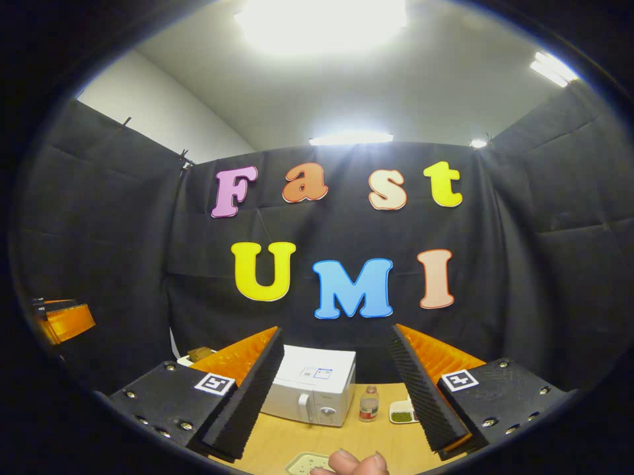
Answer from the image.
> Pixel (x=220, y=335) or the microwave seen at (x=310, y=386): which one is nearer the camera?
the microwave seen at (x=310, y=386)
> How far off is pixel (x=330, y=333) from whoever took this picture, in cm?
79.3 cm
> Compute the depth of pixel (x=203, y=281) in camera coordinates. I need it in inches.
38.0 in
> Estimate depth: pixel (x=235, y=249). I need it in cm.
97.6 cm
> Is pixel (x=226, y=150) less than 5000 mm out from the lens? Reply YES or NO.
YES
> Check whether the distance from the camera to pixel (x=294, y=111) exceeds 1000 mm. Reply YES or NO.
YES
